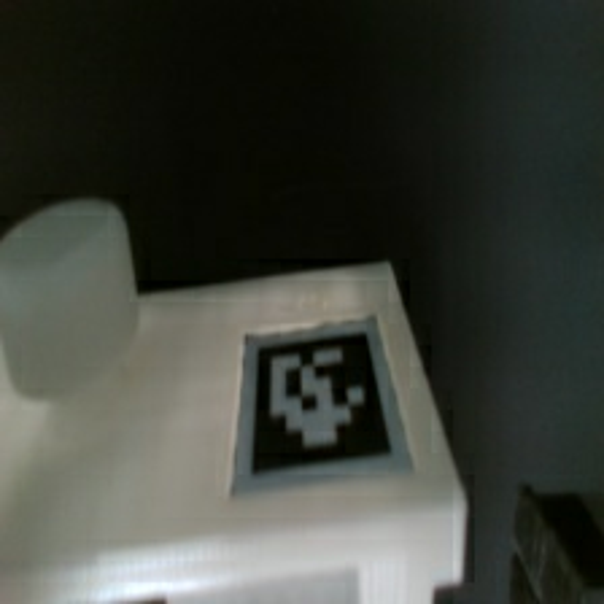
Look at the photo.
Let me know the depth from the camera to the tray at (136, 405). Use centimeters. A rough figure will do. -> 7 cm.
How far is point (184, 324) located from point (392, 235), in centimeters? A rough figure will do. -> 5 cm.
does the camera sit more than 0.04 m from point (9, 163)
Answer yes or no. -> Yes.
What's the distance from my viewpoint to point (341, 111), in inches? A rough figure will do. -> 3 in.
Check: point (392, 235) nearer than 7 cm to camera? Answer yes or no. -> No.
